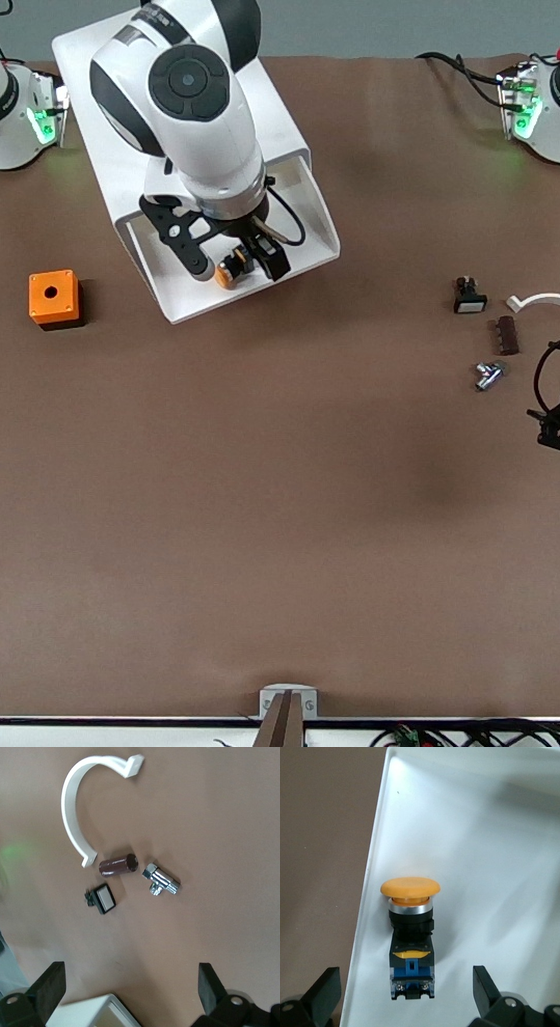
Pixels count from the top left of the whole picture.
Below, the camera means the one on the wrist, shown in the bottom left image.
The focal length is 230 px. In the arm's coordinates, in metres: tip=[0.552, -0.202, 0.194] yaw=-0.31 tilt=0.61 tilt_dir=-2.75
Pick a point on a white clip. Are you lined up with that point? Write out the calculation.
White clip: at (69, 811)
Going straight down, the gripper lands at: (204, 876)
Gap right in the image ≈ -0.228 m
Gap up in the image ≈ 0.079 m
Image right, in the arm's axes = (cos(yaw), sin(yaw)) = (cos(-0.31), sin(-0.31)) = (0.952, -0.305)
Image up, in the arm's axes = (-sin(yaw), cos(yaw)) = (0.305, 0.952)
Move = gap right × image right + gap up × image up = -0.228 × (0.952, -0.305) + 0.079 × (0.305, 0.952) = (-0.193, 0.145) m
Goal = tip + move = (0.552, -0.202) + (-0.193, 0.145) = (0.359, -0.057) m
Length of the move = √((-0.193)² + 0.145²) = 0.241 m
Lined up (within 0.02 m)? 0.241 ≥ 0.02, so no
